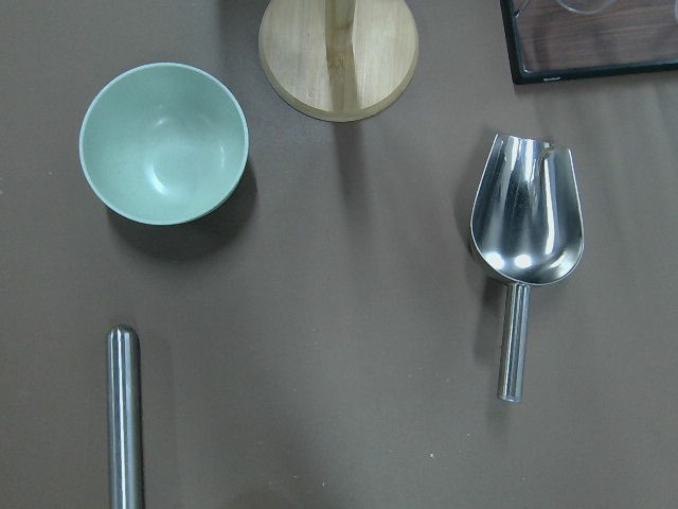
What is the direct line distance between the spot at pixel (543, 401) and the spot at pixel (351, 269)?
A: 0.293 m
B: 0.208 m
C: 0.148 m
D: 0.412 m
B: 0.208 m
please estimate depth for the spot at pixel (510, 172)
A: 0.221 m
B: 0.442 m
B: 0.442 m
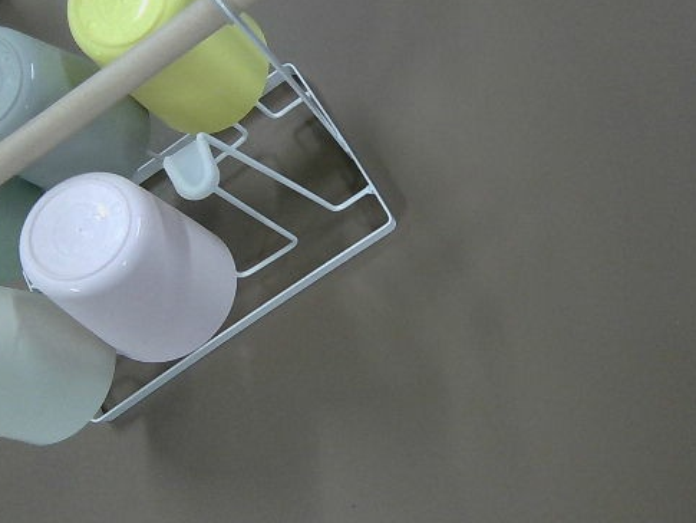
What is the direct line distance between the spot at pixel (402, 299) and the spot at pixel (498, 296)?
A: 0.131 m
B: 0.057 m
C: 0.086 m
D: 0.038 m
B: 0.057 m
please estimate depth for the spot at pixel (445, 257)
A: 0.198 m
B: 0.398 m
B: 0.398 m
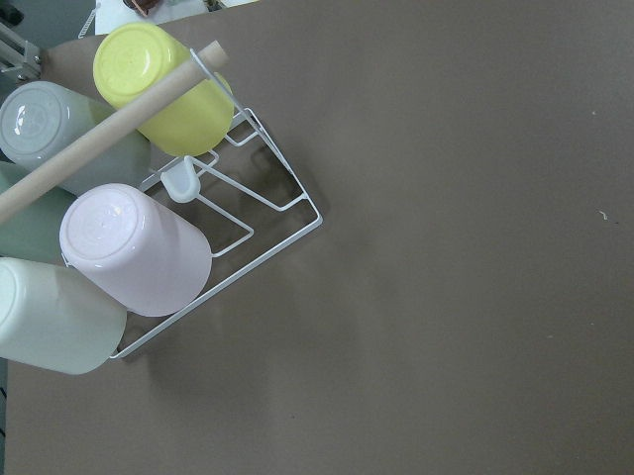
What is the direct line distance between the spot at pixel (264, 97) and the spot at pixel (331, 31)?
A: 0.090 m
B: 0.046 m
A: 0.090 m
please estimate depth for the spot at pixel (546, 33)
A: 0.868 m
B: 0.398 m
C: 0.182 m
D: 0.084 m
B: 0.398 m
